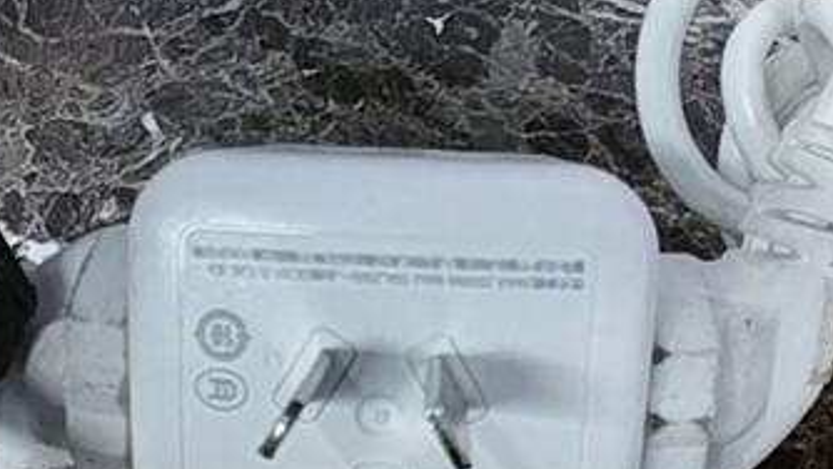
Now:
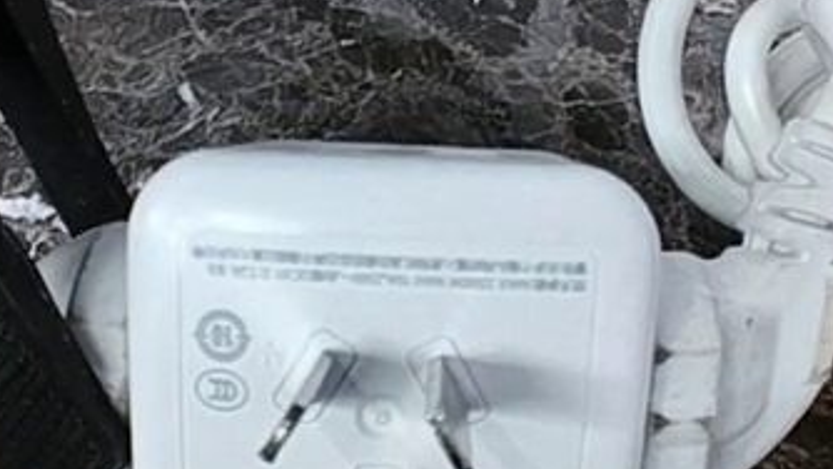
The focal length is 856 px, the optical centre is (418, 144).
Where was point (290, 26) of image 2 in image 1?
[253, 55]
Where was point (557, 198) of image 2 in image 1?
moved
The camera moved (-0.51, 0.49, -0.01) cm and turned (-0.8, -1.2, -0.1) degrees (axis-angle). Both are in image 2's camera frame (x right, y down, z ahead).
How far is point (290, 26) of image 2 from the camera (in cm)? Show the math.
Match in image 1: (253, 55)
Lens distortion: small
With the camera's turn undone = (253, 55) rotated by (0.8, 1.2, 0.1) degrees = (271, 43)
Disparity in x = 271 − 290 = -19 px
Pixels from centre = 271 − 418 = -147 px
Depth = (focal length × move right − pixels from centre × move ahead) ÷ disparity = (856 × (-0.51) − (-147) × (-0.01)) ÷ (-19) = (-436.56 − 1.47) ÷ (-19) = -438.03 ÷ (-19) = 23.1 cm
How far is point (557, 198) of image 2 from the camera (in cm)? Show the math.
Match in image 1: it moved, so can't triangulate
Depth by eye ≈ 8.4 cm
